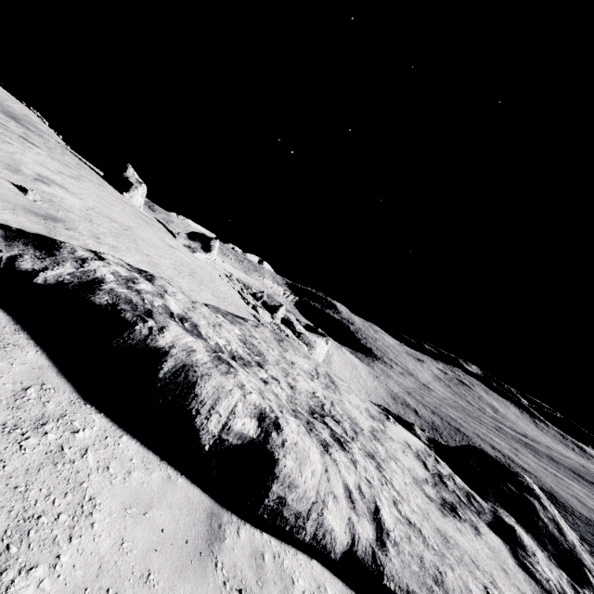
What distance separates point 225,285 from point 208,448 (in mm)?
20345

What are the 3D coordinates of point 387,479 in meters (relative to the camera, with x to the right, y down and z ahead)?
(2.34, 4.71, 7.68)

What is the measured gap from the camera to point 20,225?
20.7 ft

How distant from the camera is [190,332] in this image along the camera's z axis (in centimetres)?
613

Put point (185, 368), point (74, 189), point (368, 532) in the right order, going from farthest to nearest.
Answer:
point (74, 189) > point (368, 532) > point (185, 368)

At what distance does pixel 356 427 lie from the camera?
9883 mm

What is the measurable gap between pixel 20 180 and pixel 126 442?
887 cm

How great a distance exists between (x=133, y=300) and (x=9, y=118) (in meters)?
16.7

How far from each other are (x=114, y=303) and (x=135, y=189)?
20086 mm

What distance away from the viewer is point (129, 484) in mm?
3375

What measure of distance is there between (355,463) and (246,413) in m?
3.53

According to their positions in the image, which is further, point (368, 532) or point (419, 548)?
point (419, 548)

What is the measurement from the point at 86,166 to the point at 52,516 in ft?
78.2

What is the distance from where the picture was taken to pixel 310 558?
14.6 ft

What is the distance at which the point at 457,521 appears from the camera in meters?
8.61

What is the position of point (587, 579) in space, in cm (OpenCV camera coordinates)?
(981, 953, 1002)

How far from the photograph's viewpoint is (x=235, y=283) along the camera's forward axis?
33562mm

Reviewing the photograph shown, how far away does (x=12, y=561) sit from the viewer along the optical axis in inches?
87.7

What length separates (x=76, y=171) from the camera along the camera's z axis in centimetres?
1528

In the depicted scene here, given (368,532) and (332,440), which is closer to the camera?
(368,532)

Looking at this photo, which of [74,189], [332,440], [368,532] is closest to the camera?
[368,532]

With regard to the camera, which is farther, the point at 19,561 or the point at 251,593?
the point at 251,593

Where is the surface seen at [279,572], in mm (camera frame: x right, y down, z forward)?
(-223, 3574, 3857)
